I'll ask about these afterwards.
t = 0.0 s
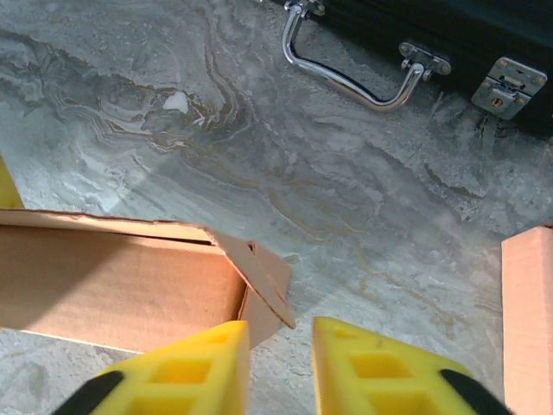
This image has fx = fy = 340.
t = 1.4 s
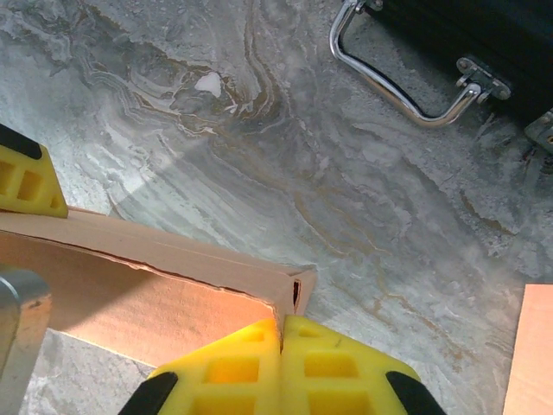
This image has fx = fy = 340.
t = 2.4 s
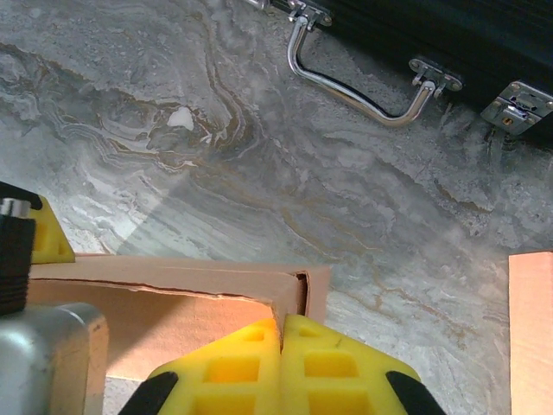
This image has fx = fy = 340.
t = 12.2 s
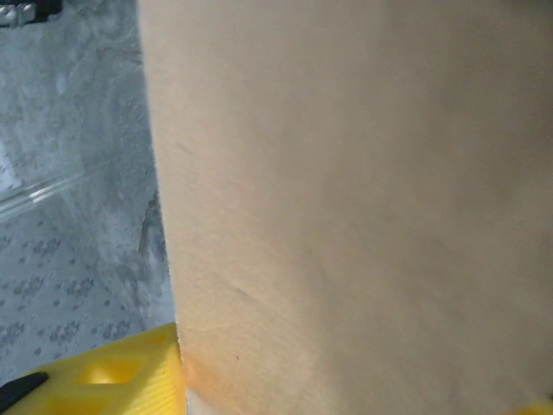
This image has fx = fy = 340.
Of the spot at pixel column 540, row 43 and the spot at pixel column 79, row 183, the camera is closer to the spot at pixel column 540, row 43.
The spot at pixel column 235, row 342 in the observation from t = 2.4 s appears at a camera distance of 76 mm.
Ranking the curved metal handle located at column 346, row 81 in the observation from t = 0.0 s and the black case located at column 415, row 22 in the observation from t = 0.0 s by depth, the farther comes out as the curved metal handle.
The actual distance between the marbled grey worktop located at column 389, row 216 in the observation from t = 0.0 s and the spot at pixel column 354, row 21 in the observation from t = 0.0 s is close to 134 mm.
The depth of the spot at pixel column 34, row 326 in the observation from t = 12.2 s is 601 mm.
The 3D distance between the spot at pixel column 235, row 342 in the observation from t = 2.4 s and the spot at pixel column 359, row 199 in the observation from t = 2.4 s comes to 170 mm.
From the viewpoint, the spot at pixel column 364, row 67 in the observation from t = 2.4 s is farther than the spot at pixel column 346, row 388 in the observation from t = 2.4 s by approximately 189 mm.
